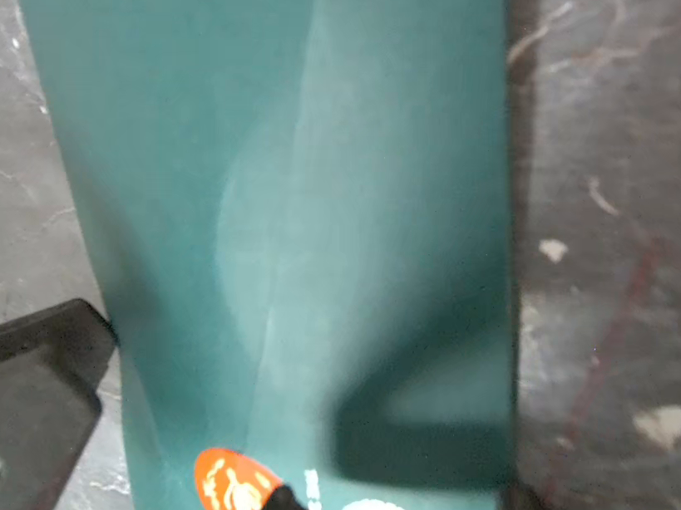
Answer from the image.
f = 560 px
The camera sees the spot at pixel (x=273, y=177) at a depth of 9.5 centimetres.
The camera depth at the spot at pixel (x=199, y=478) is 14.9 centimetres.
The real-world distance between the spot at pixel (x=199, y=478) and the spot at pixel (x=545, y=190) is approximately 11.5 centimetres.
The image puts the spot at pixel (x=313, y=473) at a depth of 12.0 centimetres.
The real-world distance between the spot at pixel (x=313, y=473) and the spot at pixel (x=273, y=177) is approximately 5.9 centimetres.
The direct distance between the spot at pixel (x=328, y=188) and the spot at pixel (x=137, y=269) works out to 6.1 centimetres.
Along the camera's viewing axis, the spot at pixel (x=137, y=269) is 13.1 centimetres out.
